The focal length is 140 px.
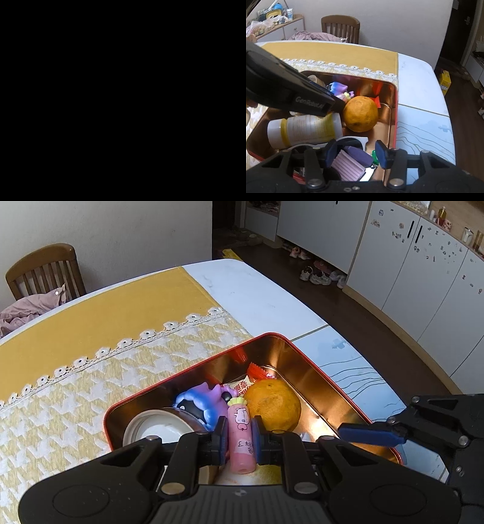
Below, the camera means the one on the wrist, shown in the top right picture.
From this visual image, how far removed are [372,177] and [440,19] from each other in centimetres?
120.5

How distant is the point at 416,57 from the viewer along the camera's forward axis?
1.155 m

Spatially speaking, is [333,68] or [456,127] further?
[456,127]

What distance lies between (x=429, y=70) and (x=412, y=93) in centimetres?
17.1

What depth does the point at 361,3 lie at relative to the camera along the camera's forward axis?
95.0 centimetres

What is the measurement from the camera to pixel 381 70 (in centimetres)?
37.9

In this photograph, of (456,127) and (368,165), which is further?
(456,127)

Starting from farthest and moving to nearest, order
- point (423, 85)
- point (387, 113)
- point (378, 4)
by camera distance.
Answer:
1. point (378, 4)
2. point (423, 85)
3. point (387, 113)

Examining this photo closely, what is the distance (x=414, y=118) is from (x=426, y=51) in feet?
3.439

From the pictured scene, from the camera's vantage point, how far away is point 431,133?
0.775 feet

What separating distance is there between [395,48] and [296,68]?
3.197 ft

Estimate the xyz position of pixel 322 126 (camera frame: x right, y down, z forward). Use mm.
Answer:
(-54, 39, 169)

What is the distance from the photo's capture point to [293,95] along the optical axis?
79 mm

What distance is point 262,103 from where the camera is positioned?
0.206ft

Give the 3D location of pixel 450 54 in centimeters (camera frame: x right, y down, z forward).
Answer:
(176.2, -89.9, 235.0)

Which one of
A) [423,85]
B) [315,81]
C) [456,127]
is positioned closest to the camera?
[315,81]

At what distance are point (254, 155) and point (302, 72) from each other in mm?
173

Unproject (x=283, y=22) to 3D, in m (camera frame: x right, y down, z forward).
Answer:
(-0.667, -0.656, 0.903)

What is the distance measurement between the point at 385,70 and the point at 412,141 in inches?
8.64

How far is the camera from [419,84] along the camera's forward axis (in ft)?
1.160

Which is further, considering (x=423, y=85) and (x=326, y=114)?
(x=423, y=85)

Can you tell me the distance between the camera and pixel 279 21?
2.929ft

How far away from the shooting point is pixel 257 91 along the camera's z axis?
0.191ft
